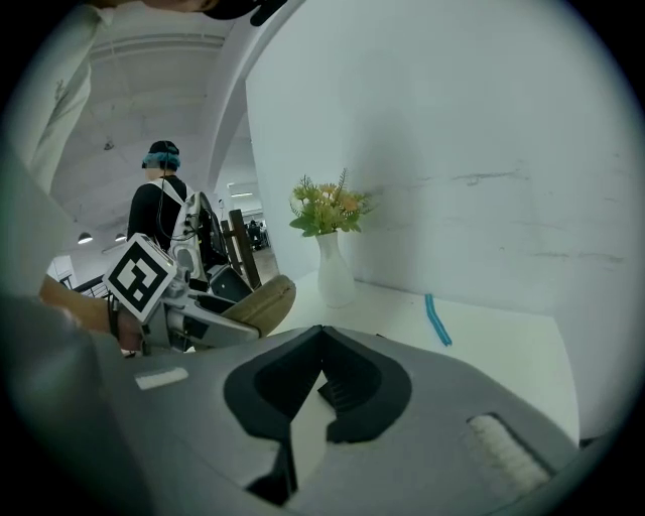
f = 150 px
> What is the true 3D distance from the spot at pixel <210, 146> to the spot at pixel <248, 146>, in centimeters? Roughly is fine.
203 centimetres.
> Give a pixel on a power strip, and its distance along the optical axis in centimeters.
Not in view.
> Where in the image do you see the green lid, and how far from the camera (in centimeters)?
Not in the image.
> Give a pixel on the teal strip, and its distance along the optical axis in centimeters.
<435, 318>, 26 centimetres
